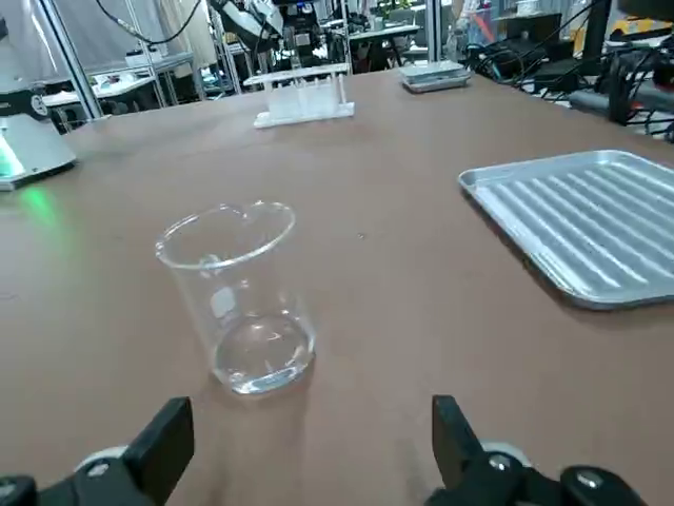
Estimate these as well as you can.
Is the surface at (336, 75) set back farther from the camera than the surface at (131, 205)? yes
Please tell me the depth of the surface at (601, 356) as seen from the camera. 0.239 m
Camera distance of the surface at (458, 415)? 0.120 m
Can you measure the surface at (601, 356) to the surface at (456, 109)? 0.667 m
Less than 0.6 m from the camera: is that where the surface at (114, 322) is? yes
